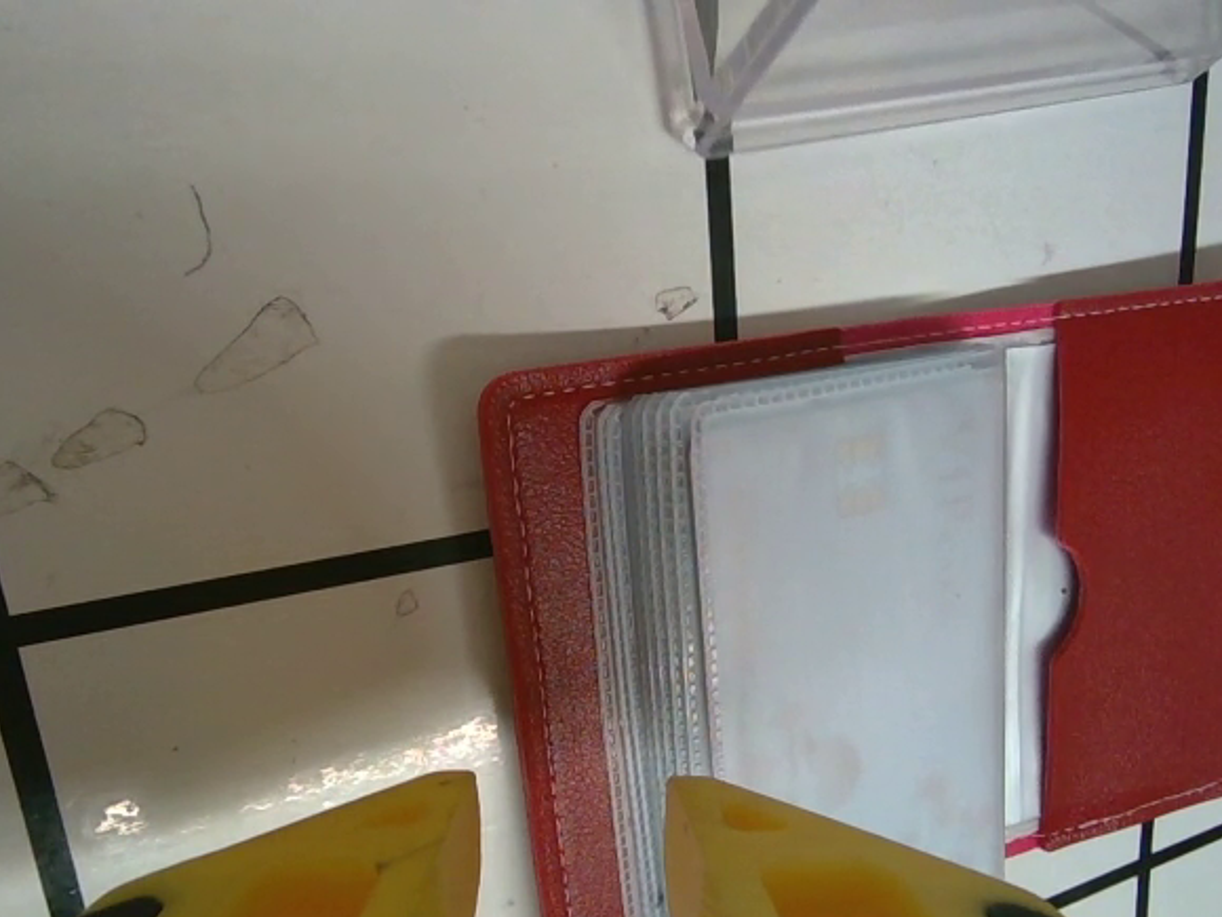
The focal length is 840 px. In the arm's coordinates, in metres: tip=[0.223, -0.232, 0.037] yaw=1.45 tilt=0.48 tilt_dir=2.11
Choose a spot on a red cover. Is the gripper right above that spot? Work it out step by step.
Red cover: at (1142, 690)
Spot straight below the gripper: (504, 728)
Error right in the image ≈ 0.128 m
Error up in the image ≈ -0.013 m, after correcting for the viewing angle (in raw pixels, the point is above the landing spot)
Image right, in the arm's axes = (cos(yaw), sin(yaw)) = (cos(1.45), sin(1.45)) = (0.121, 0.993)
Image up, in the arm's axes = (-sin(yaw), cos(yaw)) = (-0.993, 0.121)
Move = error right · image right + error up · image up = 0.128 · (0.121, 0.993) + (-0.013) · (-0.993, 0.121) = (0.028, 0.126) m
Goal = tip + move = (0.223, -0.232) + (0.028, 0.126) = (0.251, -0.106) m
Length of the move = √(0.028² + 0.126²) = 0.129 m
Lined up (within 0.02 m)? 0.129 ≥ 0.02, so no
